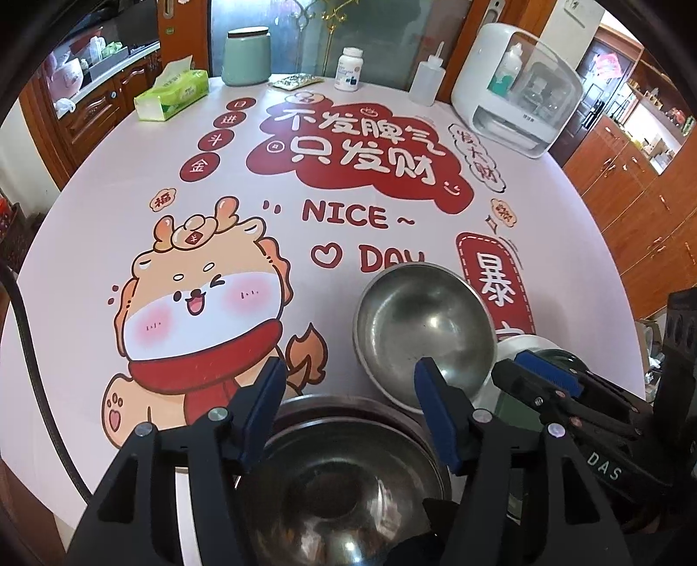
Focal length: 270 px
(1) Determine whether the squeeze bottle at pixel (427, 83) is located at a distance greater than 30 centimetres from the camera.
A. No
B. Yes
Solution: B
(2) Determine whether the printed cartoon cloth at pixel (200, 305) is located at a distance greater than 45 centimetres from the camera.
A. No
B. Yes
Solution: A
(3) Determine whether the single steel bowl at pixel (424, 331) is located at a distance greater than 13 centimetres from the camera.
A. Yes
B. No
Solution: A
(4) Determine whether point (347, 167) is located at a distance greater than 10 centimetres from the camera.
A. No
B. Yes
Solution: B
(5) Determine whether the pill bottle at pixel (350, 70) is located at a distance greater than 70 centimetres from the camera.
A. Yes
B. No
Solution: B
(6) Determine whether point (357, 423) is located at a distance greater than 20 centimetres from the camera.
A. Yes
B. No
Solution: B
